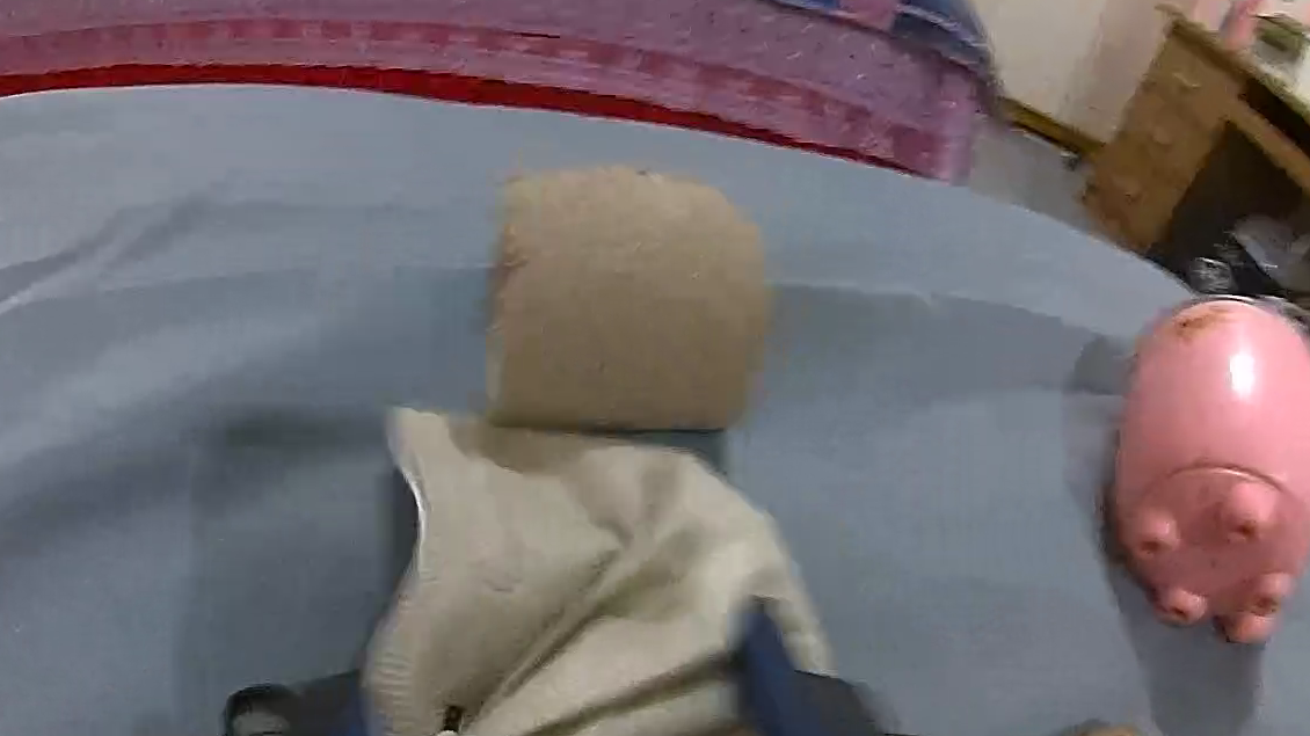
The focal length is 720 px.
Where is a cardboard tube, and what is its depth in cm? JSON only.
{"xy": [633, 298], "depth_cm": 12.9}
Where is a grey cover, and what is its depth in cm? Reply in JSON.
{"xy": [92, 496], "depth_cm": 11.8}
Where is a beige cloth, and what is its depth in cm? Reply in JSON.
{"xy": [581, 585], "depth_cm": 11.1}
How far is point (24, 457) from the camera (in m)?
0.12
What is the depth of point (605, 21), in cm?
82.8
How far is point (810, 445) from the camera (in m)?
0.16
